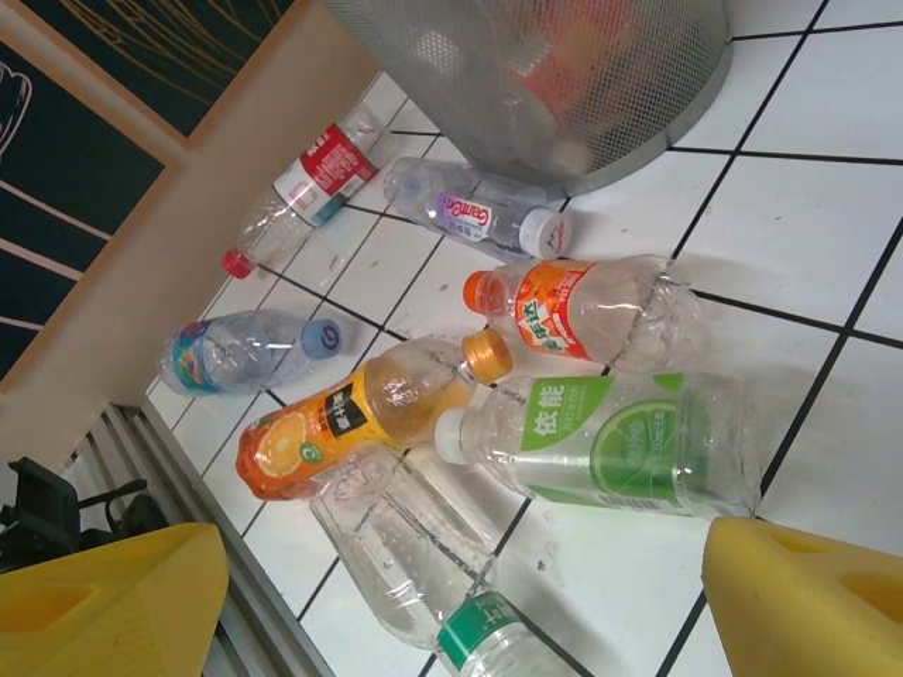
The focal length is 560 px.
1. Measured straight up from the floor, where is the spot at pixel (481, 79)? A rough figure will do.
Around 117 millimetres.
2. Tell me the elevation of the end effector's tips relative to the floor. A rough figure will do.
Around 199 millimetres.
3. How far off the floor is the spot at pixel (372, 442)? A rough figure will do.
Around 45 millimetres.
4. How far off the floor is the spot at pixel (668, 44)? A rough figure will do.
Around 62 millimetres.
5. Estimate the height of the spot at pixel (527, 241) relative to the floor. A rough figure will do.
Around 34 millimetres.
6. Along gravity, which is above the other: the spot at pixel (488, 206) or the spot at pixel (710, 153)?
The spot at pixel (488, 206).
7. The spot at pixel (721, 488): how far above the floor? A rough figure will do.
Around 48 millimetres.
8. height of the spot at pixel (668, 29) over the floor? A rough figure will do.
Around 70 millimetres.
